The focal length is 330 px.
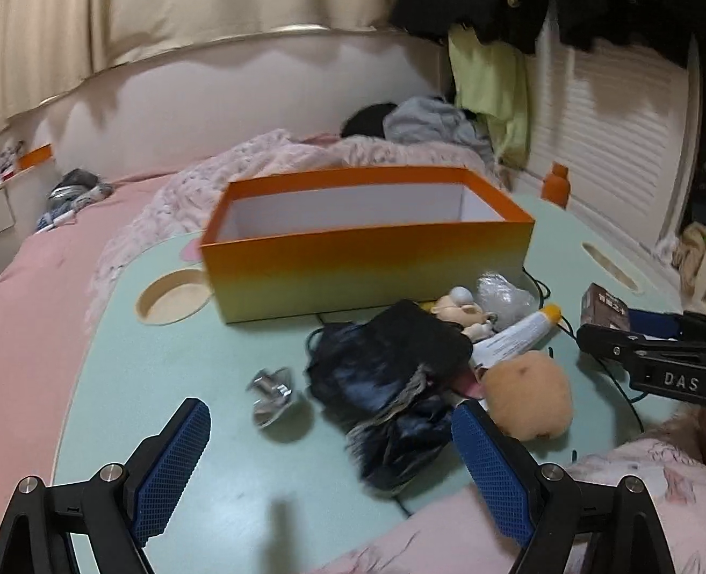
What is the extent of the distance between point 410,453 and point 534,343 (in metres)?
0.129

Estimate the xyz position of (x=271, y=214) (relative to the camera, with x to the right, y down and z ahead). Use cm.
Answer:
(-7.9, -7.2, 31.3)

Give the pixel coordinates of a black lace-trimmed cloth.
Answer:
(385,378)

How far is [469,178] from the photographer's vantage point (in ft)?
1.029

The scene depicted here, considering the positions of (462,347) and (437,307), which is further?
(437,307)

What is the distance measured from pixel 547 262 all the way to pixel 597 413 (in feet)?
0.601

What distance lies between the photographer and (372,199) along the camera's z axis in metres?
0.323

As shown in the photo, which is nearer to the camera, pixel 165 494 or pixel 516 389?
pixel 165 494

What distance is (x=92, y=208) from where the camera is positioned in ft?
3.282

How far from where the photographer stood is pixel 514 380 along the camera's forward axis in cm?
15.9

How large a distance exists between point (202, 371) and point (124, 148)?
1467 mm

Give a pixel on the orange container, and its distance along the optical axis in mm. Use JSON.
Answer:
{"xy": [364, 244], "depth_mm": 209}

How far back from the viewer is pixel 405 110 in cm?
113.5

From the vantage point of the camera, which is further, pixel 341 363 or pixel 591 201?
pixel 591 201

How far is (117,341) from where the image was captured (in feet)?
0.720

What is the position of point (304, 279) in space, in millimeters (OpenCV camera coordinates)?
(-32, -5, 219)

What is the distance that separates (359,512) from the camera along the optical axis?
0.427ft

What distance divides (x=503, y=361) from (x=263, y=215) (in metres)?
0.250

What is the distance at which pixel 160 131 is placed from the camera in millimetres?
1143
